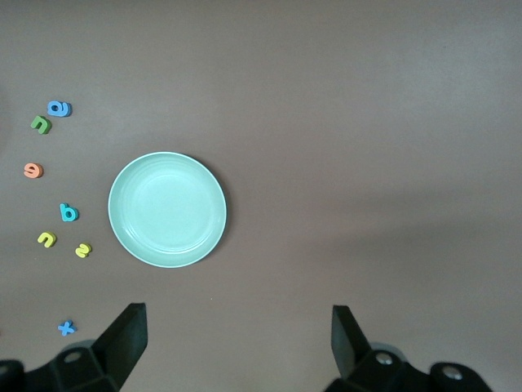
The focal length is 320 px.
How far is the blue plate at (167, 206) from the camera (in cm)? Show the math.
True size: about 19.6 cm
Edges: (108, 209), (225, 209)
Size in pixels = 225 - 108 = 117 px
Distance = focal length * true size / size in pixels = 320 * 19.6 / 117 = 53.6 cm
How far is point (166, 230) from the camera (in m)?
0.56
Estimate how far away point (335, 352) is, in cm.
14.1
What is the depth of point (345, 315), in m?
0.13
